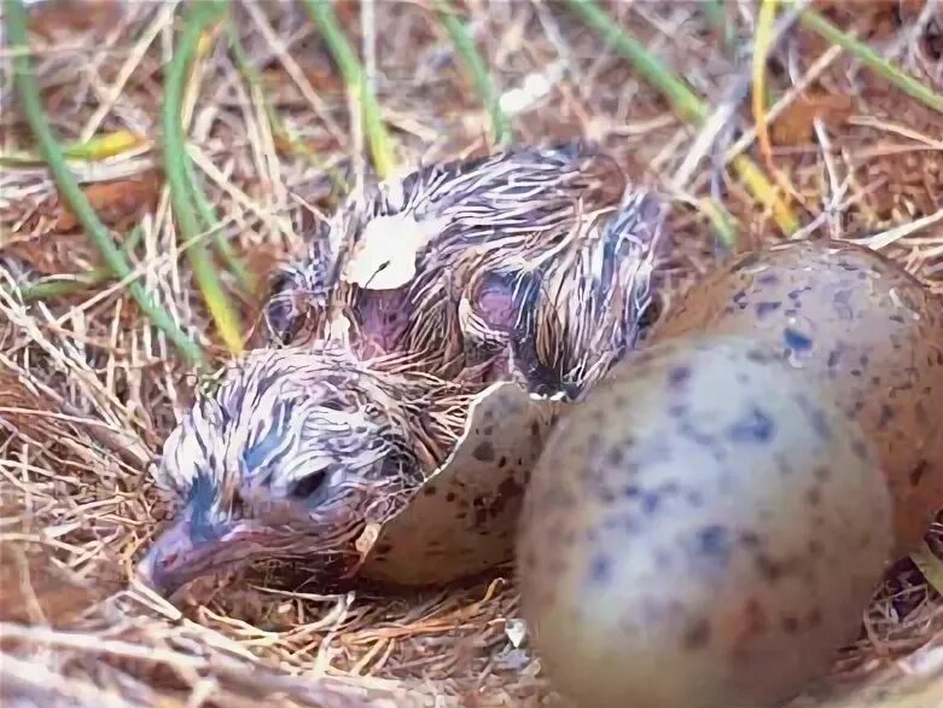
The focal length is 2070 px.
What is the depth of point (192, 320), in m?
0.268
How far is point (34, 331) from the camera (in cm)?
25.5
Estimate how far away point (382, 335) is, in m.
0.242
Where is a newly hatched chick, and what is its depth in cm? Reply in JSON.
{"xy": [415, 365], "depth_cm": 24.1}
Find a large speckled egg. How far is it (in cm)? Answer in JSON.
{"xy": [698, 532], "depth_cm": 19.2}
